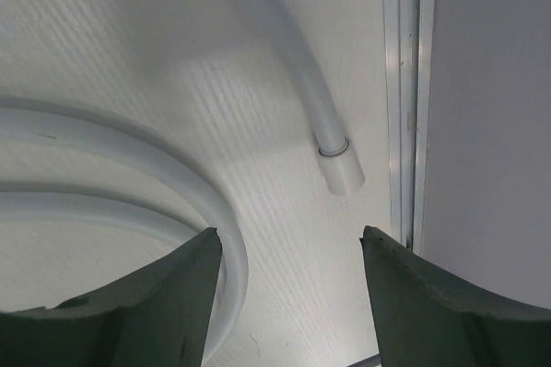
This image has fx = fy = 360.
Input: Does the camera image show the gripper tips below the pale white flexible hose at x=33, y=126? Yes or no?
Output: Yes.
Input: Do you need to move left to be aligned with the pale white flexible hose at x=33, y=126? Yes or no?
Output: yes
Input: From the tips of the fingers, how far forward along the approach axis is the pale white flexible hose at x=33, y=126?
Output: Roughly 2.7 cm.
